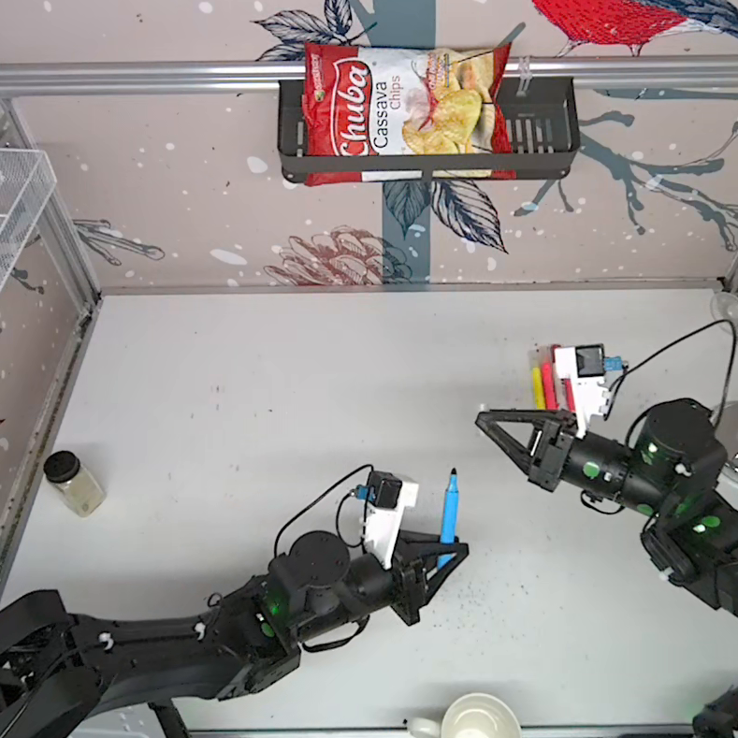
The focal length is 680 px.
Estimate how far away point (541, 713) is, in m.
0.790
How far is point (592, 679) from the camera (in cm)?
82.1
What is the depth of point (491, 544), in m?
0.923
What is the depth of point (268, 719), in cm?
79.2
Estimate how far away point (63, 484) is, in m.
0.895
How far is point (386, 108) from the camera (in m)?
0.896
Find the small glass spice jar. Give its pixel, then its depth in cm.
(67, 474), 88.1 cm
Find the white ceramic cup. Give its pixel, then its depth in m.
(479, 732), 0.768 m
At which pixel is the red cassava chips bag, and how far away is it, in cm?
(370, 113), 89.9 cm
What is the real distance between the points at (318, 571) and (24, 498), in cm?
63.5
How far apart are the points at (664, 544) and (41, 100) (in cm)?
99.1
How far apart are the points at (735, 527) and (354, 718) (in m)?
0.475
